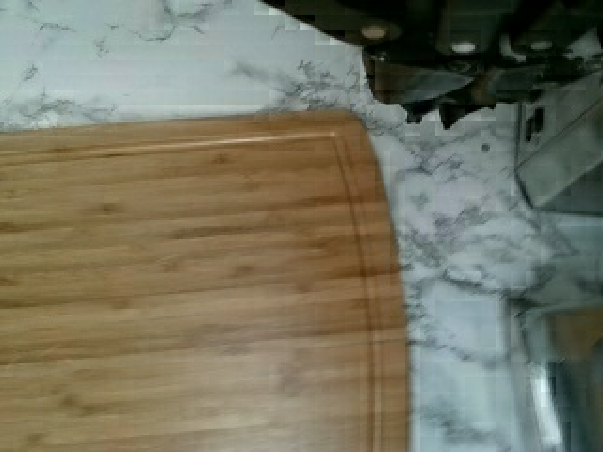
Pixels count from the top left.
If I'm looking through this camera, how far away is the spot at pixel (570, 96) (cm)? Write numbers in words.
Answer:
thirty-two centimetres
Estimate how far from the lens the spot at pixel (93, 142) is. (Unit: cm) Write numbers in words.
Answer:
forty-two centimetres
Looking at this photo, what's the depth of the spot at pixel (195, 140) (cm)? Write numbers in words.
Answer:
forty-one centimetres
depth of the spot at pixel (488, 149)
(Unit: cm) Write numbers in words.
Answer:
forty-three centimetres
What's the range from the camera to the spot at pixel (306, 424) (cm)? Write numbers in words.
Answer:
thirty-seven centimetres
